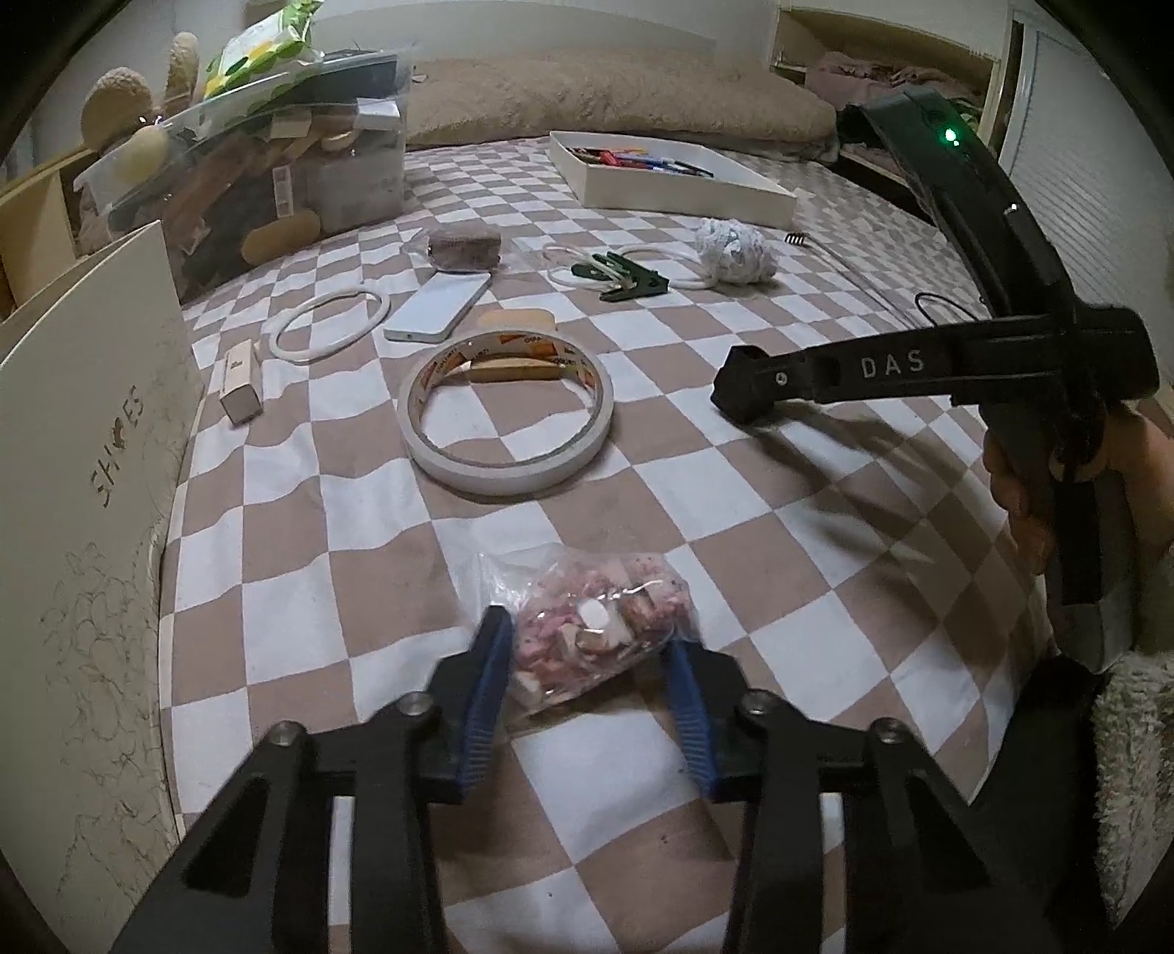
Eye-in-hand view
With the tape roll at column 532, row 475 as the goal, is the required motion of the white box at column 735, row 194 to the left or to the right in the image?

left

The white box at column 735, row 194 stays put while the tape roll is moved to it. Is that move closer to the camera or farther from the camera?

farther

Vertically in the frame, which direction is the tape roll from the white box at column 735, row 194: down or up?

down

